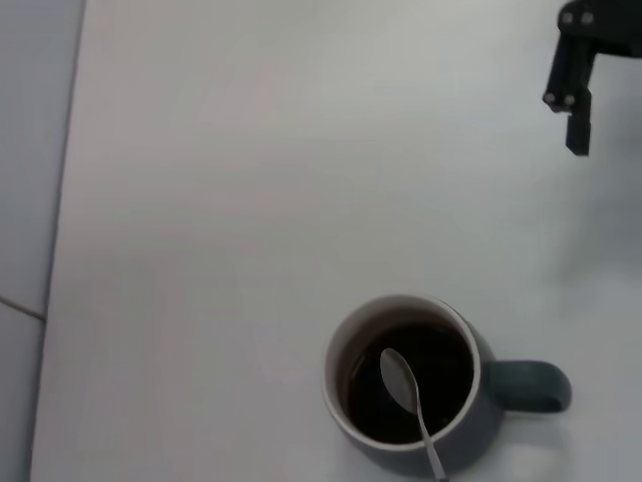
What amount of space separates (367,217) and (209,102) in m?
0.199

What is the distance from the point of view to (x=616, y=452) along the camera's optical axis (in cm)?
33.0

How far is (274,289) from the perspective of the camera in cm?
44.3

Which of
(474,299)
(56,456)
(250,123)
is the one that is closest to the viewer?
(474,299)

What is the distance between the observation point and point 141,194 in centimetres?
52.7

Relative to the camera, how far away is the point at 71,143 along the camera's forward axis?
0.585 m

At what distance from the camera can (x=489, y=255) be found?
0.399 metres

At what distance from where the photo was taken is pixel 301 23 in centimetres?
54.8

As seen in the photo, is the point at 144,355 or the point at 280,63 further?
the point at 280,63

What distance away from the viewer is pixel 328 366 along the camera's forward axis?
0.321m

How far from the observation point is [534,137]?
42.5 centimetres

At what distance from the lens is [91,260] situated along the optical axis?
1.688 ft

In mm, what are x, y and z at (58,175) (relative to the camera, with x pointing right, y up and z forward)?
(-237, 63, 571)

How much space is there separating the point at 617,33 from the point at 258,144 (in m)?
0.293

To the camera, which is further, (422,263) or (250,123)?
(250,123)

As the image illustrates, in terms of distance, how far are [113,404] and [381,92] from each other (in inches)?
12.24

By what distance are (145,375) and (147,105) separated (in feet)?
0.842

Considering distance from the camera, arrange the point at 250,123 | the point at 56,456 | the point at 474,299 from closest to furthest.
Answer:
the point at 474,299, the point at 56,456, the point at 250,123

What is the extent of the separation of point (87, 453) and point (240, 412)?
0.120m

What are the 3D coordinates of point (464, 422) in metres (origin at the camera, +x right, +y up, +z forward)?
(0.070, -0.083, 0.287)

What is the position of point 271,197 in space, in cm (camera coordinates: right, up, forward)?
(-3.4, 3.6, 47.8)
